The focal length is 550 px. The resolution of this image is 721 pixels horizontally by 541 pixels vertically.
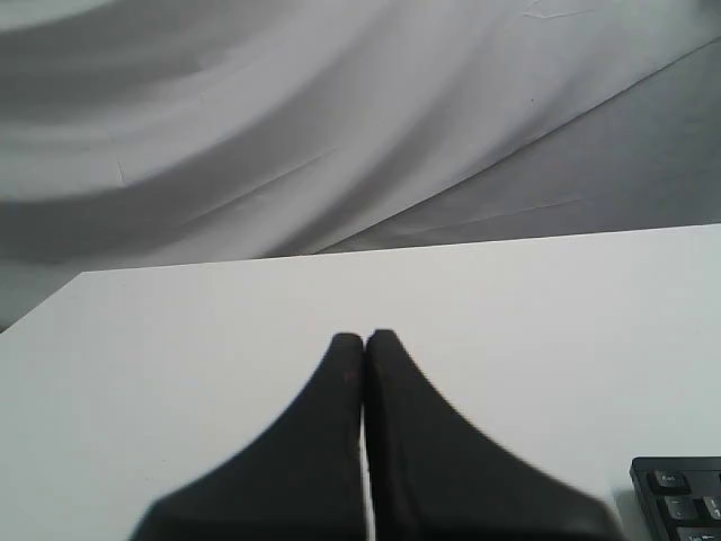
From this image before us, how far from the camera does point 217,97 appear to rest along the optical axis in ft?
3.533

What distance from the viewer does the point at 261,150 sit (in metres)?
1.119

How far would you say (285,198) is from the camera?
1169 millimetres

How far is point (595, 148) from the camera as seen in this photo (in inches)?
43.08

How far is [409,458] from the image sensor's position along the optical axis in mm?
68

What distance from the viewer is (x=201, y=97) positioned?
107.9cm

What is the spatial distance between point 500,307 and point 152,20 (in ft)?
2.792

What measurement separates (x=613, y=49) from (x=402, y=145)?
41.5 centimetres

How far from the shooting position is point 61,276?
1.222 m

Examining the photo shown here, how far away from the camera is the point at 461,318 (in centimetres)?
49.3

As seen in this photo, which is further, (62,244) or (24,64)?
(62,244)

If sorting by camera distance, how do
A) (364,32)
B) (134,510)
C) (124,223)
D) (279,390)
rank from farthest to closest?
(124,223) → (364,32) → (279,390) → (134,510)

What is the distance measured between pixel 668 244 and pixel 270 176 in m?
0.780

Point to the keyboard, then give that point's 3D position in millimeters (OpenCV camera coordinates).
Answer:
(681, 500), at (158, 125, 274)

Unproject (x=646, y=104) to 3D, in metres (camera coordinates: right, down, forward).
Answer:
(0.537, -0.263, 1.045)

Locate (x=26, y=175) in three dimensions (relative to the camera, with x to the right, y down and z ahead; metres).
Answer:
(-0.661, -0.140, 1.115)

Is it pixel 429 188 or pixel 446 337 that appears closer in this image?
pixel 446 337

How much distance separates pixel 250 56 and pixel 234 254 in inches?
16.25
